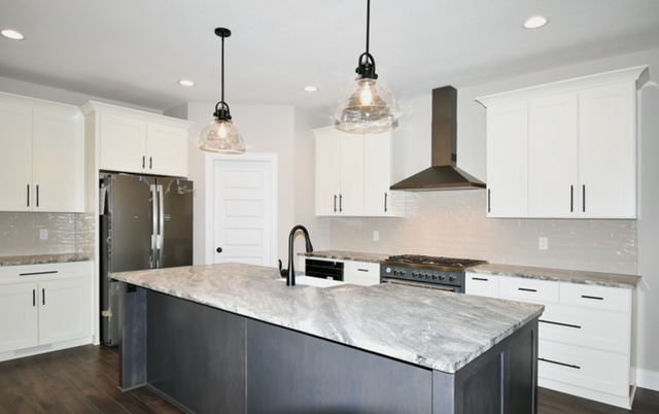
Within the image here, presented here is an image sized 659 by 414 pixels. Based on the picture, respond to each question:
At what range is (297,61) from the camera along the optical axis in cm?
354

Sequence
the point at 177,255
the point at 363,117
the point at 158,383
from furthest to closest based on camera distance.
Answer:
the point at 177,255
the point at 158,383
the point at 363,117

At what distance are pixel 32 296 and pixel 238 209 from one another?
221 cm

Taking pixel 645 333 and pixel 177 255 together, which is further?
pixel 177 255

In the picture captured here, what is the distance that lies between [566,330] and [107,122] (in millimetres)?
4650

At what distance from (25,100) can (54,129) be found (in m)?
0.35

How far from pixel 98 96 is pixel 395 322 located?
15.0 feet

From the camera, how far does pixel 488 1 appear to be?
2.50m

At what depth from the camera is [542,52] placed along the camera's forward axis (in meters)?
3.26

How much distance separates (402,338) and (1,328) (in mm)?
3927

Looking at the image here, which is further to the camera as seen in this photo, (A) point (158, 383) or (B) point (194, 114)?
(B) point (194, 114)

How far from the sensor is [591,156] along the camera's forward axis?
3.17 m

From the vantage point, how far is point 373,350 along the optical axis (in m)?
1.37

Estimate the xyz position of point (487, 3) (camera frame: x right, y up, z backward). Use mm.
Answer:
(998, 1284, -2523)

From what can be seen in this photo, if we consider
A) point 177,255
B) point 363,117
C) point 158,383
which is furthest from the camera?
point 177,255

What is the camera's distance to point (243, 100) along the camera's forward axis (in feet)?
15.5

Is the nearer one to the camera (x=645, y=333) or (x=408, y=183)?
(x=645, y=333)

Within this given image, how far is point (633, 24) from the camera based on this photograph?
109 inches

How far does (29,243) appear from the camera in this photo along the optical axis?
13.9 feet

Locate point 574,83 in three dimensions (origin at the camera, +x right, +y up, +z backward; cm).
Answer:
(197, 99, -322)

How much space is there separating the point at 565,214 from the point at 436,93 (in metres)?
1.77

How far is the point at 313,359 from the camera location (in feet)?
5.95

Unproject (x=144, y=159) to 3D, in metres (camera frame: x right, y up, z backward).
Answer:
(-2.06, 0.53, -4.46)
